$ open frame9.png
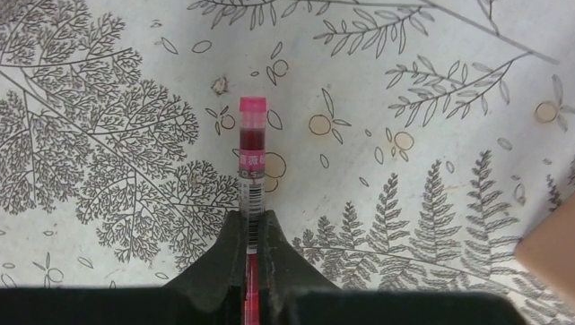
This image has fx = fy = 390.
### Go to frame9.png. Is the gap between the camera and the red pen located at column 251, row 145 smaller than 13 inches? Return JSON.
{"result": true}

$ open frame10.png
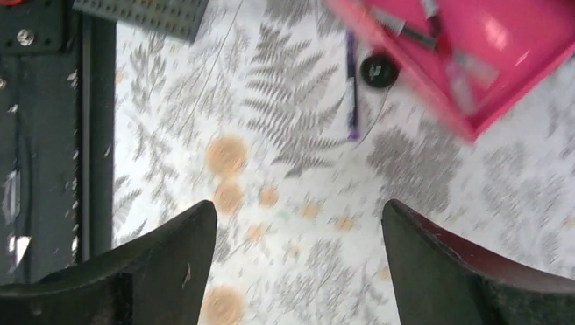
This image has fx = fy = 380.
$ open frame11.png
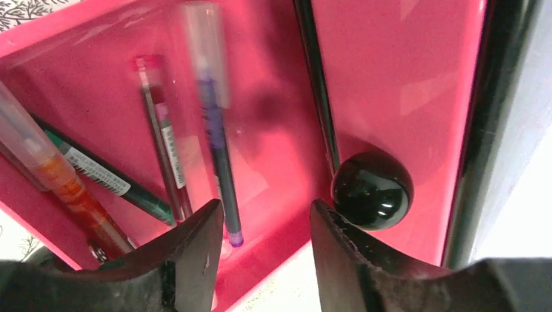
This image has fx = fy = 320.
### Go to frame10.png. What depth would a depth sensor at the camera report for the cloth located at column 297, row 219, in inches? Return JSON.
{"result_in": 14.4}

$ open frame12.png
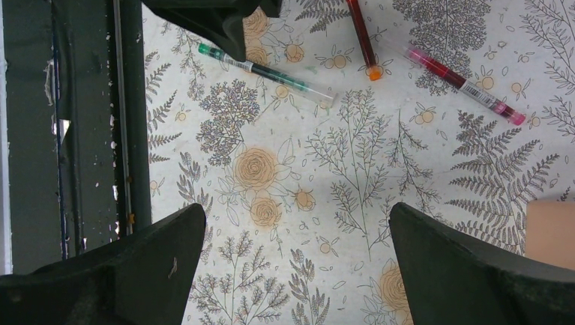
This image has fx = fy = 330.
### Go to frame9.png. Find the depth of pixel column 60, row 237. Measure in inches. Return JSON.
{"result_in": 6.1}

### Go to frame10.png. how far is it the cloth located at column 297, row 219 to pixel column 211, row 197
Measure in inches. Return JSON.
{"result_in": 3.4}

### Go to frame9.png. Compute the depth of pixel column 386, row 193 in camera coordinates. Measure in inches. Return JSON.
{"result_in": 6.3}

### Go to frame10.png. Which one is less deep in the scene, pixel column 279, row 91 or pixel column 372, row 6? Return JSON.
{"result": "pixel column 372, row 6"}

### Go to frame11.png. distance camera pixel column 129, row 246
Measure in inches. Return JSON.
{"result_in": 5.7}

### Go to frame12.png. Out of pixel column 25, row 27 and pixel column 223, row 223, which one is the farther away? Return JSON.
{"result": "pixel column 25, row 27"}

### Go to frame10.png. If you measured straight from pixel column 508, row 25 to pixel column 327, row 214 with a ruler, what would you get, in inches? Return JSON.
{"result_in": 8.7}

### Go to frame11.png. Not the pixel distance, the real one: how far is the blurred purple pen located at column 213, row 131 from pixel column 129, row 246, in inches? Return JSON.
{"result_in": 2.6}

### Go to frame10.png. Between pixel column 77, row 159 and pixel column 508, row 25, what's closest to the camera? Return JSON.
{"result": "pixel column 508, row 25"}

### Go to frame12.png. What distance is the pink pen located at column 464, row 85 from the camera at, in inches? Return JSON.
{"result_in": 11.1}

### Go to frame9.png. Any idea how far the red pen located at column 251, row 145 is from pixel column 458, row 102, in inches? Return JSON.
{"result_in": 3.3}

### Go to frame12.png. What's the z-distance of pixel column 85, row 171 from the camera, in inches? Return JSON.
{"result_in": 13.2}

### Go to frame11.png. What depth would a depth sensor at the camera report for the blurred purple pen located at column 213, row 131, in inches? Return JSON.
{"result_in": 6.0}

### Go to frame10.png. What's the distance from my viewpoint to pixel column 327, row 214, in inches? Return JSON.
{"result_in": 14.4}

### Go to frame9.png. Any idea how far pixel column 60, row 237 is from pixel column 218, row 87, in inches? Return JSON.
{"result_in": 3.6}

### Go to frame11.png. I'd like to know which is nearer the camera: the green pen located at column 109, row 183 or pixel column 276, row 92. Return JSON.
{"result": "green pen located at column 109, row 183"}

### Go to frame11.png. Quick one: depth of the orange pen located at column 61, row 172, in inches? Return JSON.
{"result_in": 4.4}

